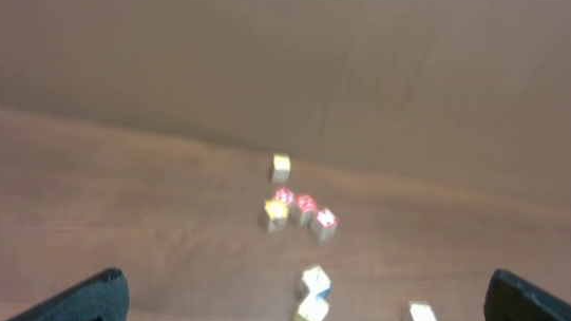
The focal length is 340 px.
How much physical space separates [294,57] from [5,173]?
0.483 m

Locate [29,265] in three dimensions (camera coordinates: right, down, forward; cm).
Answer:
(-30.0, 12.3, 41.0)

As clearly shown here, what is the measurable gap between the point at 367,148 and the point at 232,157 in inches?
11.16

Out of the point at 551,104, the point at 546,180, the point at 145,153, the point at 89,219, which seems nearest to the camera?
the point at 89,219

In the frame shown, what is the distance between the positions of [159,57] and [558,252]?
0.854 m

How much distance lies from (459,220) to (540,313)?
0.680 m

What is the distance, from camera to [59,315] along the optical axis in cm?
7.0

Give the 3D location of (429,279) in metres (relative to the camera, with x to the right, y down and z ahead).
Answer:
(0.226, 0.187, 0.525)

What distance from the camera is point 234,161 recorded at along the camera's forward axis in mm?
667

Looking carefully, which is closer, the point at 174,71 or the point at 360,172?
the point at 174,71

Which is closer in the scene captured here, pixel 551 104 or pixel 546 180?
pixel 551 104

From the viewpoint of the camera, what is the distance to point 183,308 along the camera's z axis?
406mm

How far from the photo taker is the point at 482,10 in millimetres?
569

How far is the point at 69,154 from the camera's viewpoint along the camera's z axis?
1.900ft

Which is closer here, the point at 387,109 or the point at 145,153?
the point at 145,153

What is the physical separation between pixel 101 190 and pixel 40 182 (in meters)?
0.085

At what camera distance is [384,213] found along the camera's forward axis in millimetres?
637

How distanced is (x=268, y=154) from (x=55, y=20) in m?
0.430

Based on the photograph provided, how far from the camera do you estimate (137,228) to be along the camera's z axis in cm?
48.8

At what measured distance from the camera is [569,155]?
0.751 meters

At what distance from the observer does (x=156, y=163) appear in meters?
0.610

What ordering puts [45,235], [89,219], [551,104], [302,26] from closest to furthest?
[45,235]
[89,219]
[302,26]
[551,104]

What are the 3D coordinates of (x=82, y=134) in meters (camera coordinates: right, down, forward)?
(-0.364, -0.046, 0.632)
